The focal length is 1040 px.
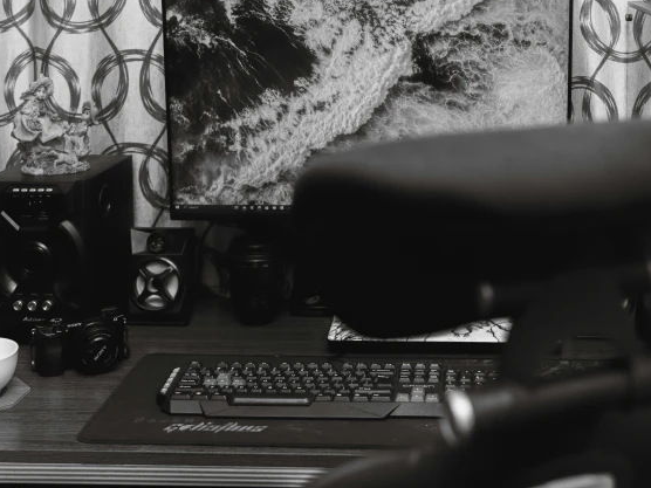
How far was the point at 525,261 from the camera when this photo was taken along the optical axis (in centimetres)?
52

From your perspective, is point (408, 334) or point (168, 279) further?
point (168, 279)

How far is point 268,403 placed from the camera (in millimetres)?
1292

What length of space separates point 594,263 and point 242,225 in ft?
4.19

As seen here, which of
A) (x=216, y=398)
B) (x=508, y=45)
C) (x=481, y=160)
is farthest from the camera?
(x=508, y=45)

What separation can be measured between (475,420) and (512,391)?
0.03 m

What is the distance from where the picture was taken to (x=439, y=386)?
1.33 metres

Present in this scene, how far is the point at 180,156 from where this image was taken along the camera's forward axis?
1.67 meters

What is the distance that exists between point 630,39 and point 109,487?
3.68 feet

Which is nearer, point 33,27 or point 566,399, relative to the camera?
point 566,399

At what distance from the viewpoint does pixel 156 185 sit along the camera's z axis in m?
1.85

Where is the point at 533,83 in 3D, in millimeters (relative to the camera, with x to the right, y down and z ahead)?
(323, -249, 1608)

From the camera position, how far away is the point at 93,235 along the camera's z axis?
5.24 ft

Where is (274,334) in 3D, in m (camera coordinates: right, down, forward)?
(-0.08, 0.14, 1.62)

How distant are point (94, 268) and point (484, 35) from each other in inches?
27.5

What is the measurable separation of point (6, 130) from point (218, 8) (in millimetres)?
473

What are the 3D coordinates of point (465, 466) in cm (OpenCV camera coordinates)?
(7, 11, 53)

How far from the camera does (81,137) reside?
1.66 m

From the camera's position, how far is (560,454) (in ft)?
1.76

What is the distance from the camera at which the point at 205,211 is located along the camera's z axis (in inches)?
66.2

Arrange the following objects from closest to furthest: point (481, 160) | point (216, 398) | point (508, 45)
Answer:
point (481, 160)
point (216, 398)
point (508, 45)

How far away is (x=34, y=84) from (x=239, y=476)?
77 centimetres
